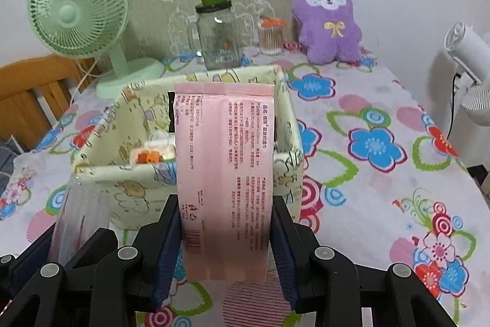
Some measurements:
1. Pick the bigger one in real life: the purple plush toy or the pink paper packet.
The purple plush toy
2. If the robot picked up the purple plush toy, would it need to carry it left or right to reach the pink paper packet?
Left
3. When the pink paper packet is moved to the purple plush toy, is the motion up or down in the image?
Up
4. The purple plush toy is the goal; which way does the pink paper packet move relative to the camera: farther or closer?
Farther
